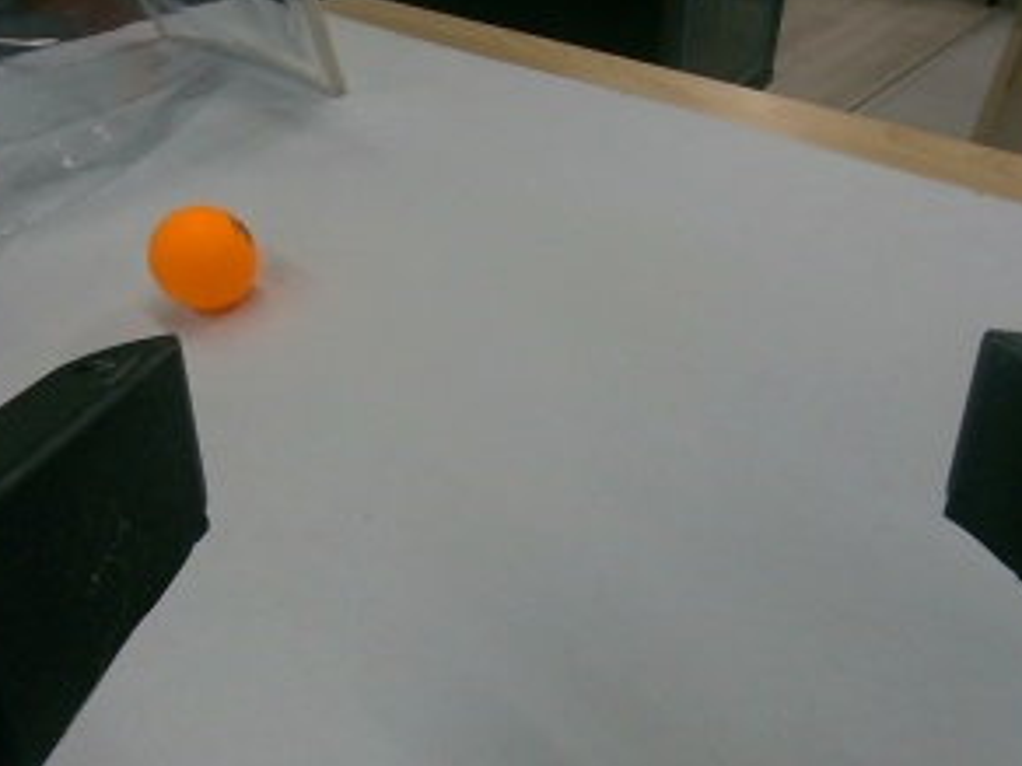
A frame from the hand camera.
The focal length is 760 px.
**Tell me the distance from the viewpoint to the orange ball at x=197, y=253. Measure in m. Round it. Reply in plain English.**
From the lens, the orange ball at x=197, y=253 is about 0.28 m away.

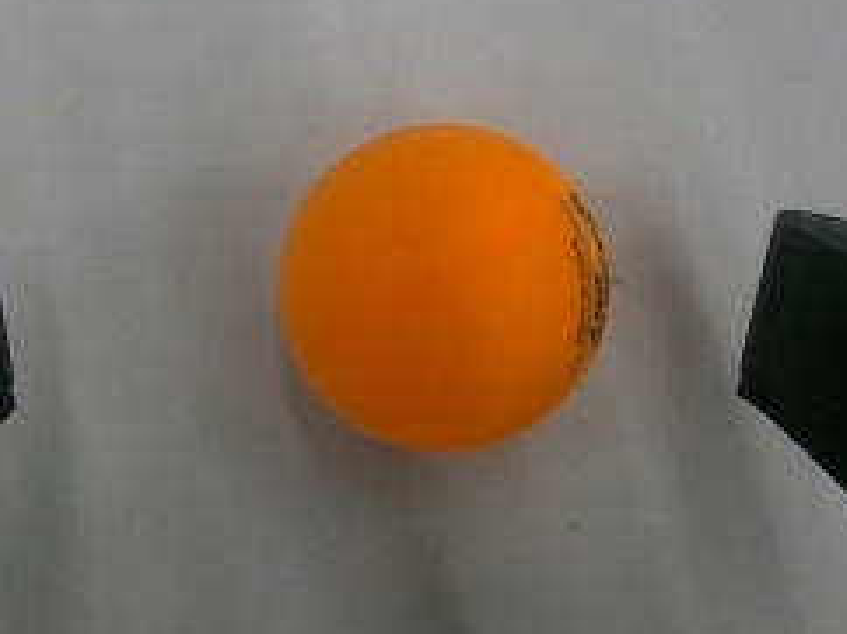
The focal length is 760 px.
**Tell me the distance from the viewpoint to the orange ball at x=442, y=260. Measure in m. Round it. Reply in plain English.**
From the lens, the orange ball at x=442, y=260 is about 0.08 m away.

